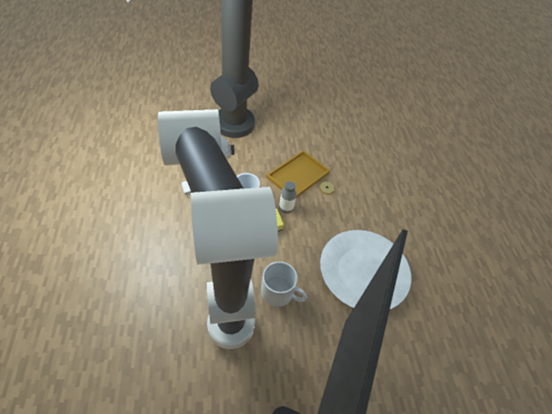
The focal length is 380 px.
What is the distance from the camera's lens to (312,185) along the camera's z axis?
122.2 centimetres

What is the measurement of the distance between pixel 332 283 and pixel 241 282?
47.2 cm

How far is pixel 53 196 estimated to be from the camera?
1.115m

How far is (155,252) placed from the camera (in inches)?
40.58

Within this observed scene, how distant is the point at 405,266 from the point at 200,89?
39.05 inches

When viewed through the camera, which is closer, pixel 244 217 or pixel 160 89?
pixel 244 217

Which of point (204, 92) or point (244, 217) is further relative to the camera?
point (204, 92)

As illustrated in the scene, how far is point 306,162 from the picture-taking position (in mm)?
1280

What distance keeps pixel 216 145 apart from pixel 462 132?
3.975 feet

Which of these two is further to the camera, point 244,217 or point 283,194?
point 283,194

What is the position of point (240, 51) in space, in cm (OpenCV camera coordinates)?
(-10.4, -44.9, 109.8)

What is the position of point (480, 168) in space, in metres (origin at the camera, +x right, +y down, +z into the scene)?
(0.717, -0.134, 1.337)

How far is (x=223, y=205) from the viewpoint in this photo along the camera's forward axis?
42.1 centimetres

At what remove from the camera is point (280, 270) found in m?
0.983

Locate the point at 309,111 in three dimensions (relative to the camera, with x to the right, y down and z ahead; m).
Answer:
(0.127, -0.362, 1.450)

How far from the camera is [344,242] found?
1.086m

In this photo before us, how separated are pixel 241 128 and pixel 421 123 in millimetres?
697

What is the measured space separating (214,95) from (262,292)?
2.164 ft

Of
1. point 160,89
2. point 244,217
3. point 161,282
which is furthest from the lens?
point 160,89

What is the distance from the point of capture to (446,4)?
2.121 m

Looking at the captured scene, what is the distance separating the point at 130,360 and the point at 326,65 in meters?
1.359

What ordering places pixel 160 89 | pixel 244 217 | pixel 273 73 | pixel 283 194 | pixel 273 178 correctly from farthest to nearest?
1. pixel 273 73
2. pixel 160 89
3. pixel 273 178
4. pixel 283 194
5. pixel 244 217

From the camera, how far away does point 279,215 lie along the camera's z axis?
3.623ft
